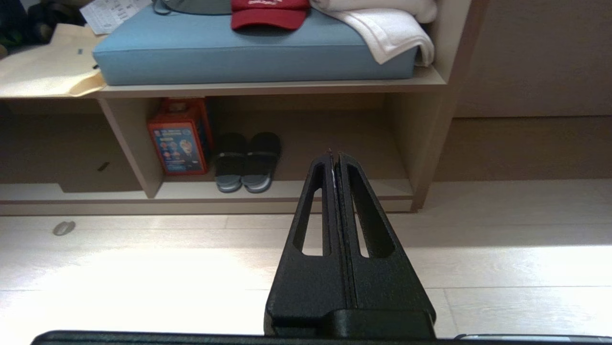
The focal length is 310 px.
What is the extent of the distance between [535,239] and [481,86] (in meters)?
0.651

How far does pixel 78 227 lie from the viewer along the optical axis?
0.949 metres

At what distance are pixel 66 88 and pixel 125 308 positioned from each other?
53.3 cm

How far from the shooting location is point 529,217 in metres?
0.942

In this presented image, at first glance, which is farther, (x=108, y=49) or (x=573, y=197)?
(x=573, y=197)

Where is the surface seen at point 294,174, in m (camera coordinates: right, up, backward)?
(-0.042, 0.001, -1.005)

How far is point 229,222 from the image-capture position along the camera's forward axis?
3.143 ft

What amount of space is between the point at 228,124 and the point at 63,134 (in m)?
0.641

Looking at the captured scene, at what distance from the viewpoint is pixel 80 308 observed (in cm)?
76.0

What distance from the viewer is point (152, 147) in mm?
923

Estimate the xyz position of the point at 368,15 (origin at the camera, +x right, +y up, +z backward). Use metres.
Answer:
(0.136, 0.354, -0.688)

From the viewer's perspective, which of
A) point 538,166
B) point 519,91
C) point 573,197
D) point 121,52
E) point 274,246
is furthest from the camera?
point 519,91

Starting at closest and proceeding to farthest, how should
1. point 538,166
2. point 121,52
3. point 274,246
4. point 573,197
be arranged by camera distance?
point 121,52, point 274,246, point 573,197, point 538,166

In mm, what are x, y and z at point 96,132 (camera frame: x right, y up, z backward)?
(-826, 167, -1204)

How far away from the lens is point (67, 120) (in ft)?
4.152

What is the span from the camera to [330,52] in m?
0.675

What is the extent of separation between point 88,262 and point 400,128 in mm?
1031

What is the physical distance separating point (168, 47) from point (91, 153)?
671mm

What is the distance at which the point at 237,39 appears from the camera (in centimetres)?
67.7

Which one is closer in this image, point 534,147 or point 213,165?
point 213,165

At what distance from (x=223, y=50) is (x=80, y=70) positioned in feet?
1.238

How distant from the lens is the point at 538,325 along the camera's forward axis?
713mm

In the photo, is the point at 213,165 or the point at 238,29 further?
the point at 213,165
